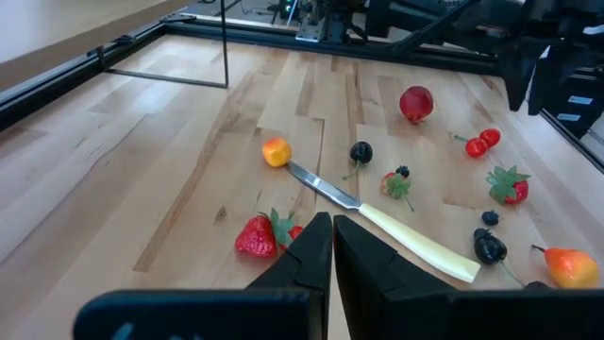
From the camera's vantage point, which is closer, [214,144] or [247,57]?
[214,144]

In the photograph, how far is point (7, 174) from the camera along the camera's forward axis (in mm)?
289

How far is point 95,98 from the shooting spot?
41.4 centimetres

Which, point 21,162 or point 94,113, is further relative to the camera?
point 94,113

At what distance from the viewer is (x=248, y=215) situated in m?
0.28

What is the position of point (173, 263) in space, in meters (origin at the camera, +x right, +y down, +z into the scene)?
(-0.101, 0.069, 0.234)

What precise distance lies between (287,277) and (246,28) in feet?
2.35

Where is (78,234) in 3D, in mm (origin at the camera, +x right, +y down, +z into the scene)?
(-183, 50, 245)

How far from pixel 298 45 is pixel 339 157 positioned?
381 millimetres

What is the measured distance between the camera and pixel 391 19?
0.70m

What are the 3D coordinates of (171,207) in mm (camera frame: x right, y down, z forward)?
(-121, 31, 277)

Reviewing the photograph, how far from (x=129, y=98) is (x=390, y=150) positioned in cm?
36.2

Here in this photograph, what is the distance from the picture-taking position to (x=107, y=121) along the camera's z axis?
375 millimetres

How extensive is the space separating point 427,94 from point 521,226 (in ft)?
0.70

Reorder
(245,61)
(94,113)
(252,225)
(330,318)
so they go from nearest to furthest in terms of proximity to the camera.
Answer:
(330,318) < (252,225) < (94,113) < (245,61)

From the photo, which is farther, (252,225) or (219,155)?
(219,155)

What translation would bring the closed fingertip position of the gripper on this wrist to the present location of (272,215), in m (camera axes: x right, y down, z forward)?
(-0.036, 0.015, 0.135)

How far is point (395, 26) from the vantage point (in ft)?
2.30

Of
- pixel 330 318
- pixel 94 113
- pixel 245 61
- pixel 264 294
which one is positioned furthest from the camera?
pixel 245 61

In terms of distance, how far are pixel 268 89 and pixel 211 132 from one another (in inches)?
5.88

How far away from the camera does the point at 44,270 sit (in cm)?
21.9

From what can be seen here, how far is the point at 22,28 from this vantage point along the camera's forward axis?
7.13 inches

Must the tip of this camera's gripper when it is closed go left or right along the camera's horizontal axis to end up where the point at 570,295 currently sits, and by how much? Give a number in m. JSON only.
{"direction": "right", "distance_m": 0.020}

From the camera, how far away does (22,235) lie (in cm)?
24.0

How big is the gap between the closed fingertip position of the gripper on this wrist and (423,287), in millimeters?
53

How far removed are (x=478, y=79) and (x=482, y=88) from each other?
46 mm

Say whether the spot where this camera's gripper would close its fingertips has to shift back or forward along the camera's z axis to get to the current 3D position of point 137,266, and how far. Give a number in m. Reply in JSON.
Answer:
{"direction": "forward", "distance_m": 0.119}
